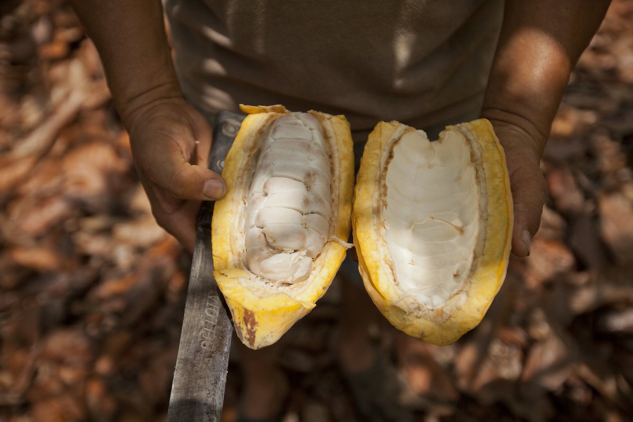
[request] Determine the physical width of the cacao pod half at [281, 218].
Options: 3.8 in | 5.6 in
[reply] 3.8 in
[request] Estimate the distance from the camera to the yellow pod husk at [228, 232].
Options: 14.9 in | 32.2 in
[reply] 14.9 in
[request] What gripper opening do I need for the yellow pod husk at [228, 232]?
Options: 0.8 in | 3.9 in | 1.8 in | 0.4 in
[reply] 3.9 in
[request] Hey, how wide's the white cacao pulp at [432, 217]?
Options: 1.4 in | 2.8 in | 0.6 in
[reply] 2.8 in
